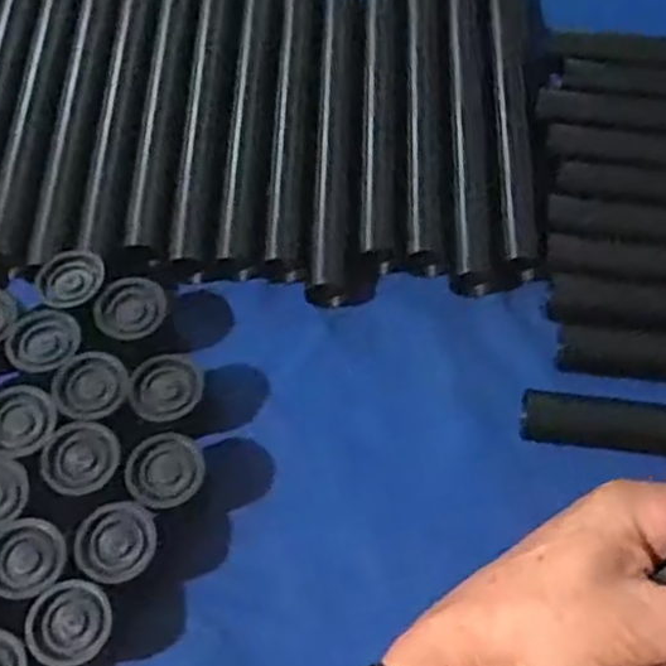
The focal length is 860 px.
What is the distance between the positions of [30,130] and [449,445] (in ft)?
0.999

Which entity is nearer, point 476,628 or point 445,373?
point 476,628

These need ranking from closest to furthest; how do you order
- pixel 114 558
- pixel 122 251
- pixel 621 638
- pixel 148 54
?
pixel 621 638, pixel 114 558, pixel 122 251, pixel 148 54

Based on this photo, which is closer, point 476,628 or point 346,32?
point 476,628

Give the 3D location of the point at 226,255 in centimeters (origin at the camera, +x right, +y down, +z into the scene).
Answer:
(-5.7, -4.1, 46.5)

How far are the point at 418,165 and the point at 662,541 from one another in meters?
0.256

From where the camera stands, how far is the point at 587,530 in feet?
1.012

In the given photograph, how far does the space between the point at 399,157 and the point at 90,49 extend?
0.674ft

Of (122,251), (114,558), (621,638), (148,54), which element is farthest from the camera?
(148,54)

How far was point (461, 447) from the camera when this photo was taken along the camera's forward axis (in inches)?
16.43

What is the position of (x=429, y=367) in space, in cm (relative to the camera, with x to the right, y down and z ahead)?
(5.0, 1.8, 44.2)

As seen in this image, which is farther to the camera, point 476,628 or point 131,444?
point 131,444

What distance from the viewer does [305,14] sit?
548mm

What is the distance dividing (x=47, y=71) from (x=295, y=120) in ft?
0.514

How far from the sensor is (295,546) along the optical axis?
1.309ft

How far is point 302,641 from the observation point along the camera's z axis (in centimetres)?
37.4

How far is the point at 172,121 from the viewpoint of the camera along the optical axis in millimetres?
510

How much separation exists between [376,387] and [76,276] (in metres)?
0.164

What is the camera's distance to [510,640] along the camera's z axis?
302 mm

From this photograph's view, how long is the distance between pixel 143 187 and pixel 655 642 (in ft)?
1.147

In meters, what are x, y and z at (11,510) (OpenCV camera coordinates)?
(-0.144, 0.080, 0.383)

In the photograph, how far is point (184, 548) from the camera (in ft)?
1.297

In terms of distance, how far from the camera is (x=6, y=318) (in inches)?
17.07
